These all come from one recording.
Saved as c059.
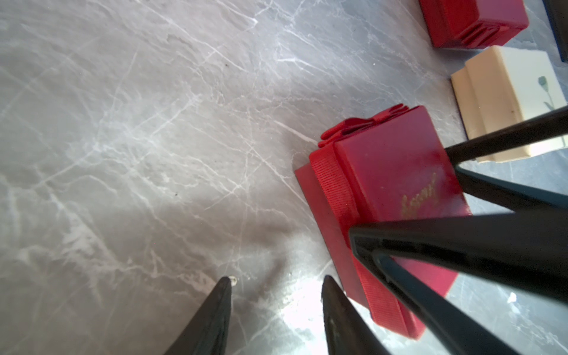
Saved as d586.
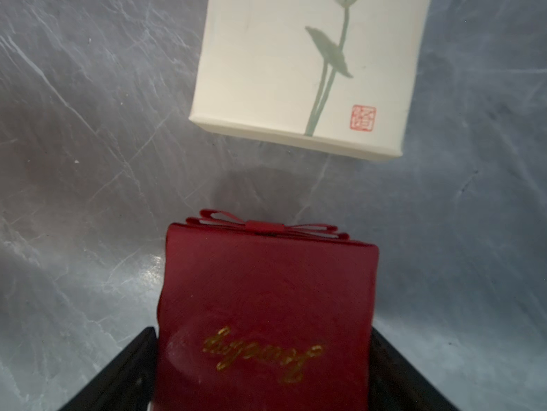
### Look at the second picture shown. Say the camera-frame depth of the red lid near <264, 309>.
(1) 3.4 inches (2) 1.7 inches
1

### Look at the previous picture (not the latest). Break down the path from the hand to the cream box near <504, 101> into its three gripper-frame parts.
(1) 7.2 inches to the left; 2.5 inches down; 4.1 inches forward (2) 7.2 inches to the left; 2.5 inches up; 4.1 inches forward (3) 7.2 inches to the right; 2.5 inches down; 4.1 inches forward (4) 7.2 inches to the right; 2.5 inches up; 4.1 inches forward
4

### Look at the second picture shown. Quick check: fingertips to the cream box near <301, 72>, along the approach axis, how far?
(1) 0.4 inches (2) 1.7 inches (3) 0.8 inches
2

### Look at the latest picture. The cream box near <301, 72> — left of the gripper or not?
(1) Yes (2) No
2

